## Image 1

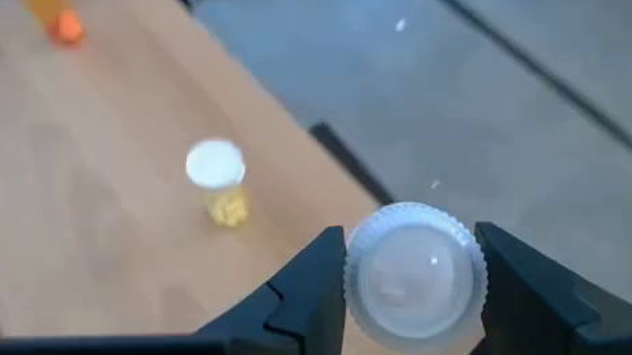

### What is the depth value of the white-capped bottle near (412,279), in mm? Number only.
92

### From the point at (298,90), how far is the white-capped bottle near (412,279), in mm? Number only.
1526

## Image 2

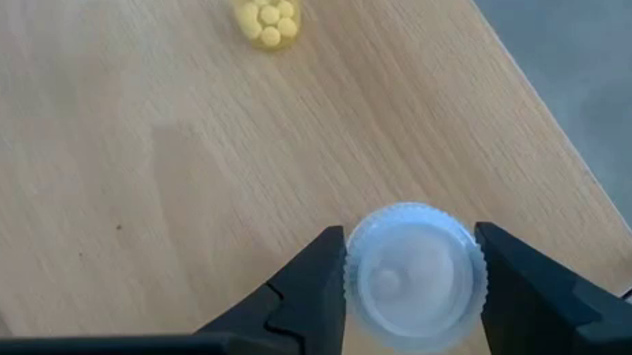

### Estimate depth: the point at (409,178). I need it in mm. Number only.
157

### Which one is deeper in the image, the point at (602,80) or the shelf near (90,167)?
point at (602,80)

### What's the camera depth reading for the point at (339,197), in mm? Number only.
157

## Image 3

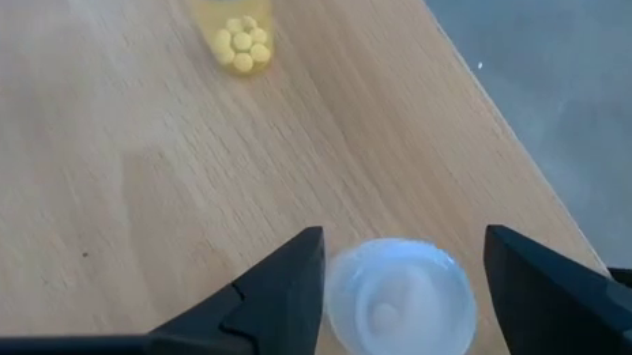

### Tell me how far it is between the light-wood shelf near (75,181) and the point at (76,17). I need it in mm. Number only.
61

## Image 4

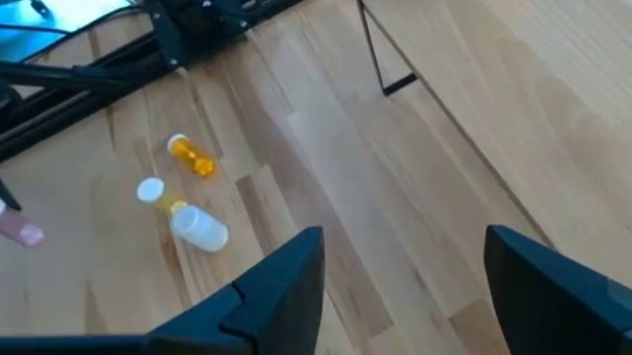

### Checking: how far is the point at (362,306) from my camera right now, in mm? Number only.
423

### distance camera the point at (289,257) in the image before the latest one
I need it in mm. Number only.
88

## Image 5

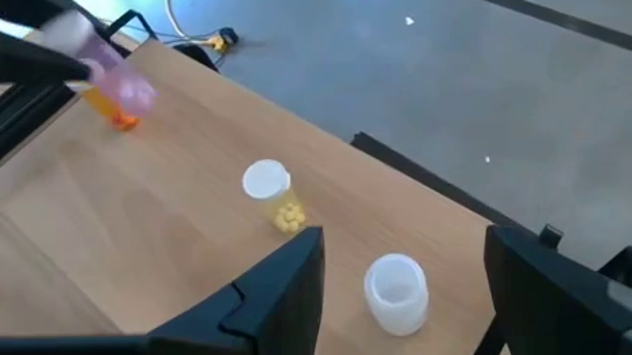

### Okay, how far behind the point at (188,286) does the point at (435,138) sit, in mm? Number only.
1167

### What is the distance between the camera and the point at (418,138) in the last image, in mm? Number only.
1495

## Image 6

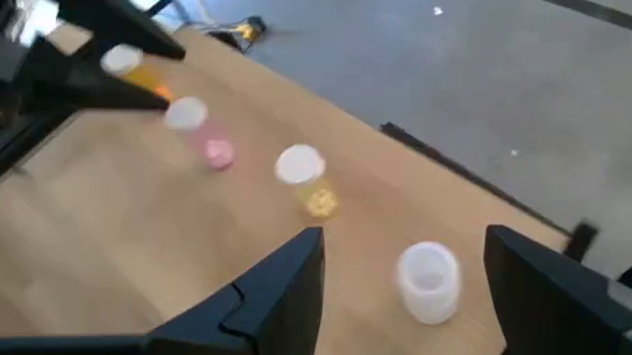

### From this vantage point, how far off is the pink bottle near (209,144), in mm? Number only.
354

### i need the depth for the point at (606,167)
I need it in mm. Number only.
1257

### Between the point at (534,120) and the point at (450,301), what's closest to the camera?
point at (450,301)

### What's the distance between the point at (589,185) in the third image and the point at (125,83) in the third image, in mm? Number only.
1343

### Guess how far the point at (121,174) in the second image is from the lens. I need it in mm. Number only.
158

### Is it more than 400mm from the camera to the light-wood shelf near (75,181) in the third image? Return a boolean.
False

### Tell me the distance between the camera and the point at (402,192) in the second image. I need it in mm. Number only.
157

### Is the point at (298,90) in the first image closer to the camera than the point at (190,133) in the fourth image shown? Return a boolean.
False

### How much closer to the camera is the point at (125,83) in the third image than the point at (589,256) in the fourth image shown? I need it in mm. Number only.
77

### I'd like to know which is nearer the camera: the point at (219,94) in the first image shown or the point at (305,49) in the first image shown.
point at (219,94) in the first image shown

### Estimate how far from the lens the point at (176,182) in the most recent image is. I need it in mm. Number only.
361

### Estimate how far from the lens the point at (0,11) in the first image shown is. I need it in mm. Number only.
342

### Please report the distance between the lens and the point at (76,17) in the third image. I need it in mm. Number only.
170

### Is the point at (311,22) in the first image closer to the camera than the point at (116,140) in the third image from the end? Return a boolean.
False

